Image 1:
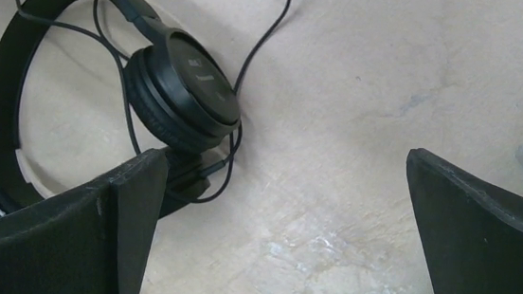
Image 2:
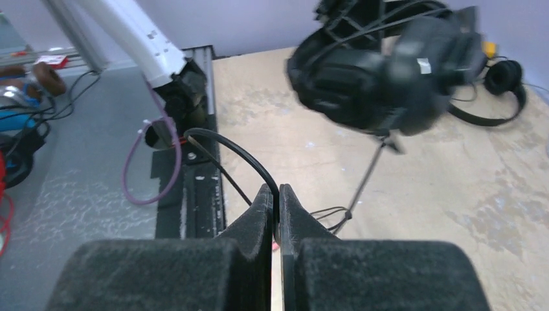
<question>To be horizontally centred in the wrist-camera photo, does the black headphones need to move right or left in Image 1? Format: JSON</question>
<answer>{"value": "right"}</answer>
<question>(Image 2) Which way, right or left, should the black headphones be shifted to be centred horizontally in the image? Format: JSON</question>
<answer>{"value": "left"}</answer>
